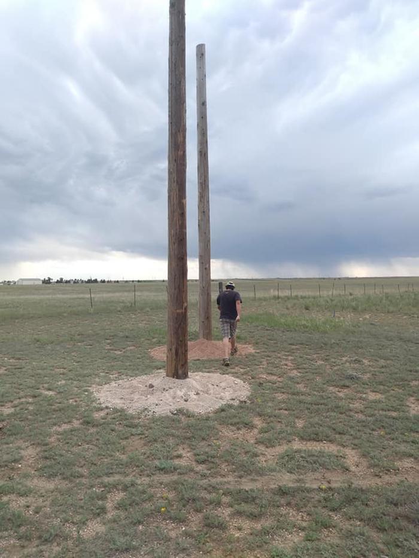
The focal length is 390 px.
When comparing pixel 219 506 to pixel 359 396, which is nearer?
pixel 219 506

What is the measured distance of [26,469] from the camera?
13.8ft

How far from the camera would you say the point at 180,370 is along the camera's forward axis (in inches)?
269

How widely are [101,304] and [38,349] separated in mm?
15365

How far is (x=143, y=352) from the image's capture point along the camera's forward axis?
10867 millimetres

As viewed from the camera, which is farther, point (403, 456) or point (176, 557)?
point (403, 456)

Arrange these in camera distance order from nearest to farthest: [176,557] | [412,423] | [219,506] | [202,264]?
[176,557]
[219,506]
[412,423]
[202,264]

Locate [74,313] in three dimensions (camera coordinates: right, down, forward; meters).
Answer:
(-6.99, 1.80, 20.20)

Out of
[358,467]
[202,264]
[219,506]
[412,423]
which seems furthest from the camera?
[202,264]

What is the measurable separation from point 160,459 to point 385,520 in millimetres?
2305

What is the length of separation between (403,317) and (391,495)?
55.4 feet

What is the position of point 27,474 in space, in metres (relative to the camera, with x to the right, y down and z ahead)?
(-1.89, 2.04, 4.07)

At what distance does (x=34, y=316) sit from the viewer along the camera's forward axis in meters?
19.6

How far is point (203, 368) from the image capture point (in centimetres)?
901

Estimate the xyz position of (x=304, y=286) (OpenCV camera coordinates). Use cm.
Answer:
(1710, 129, 6988)

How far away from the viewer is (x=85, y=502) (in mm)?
3484

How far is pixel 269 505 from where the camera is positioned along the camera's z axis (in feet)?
11.2

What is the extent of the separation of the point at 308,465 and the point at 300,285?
2869 inches

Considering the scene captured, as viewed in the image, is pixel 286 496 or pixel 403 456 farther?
pixel 403 456

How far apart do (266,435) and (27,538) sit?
2.96 meters

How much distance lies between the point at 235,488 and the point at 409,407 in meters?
3.83

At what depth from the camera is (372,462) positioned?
167 inches

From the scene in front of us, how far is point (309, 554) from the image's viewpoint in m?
2.79
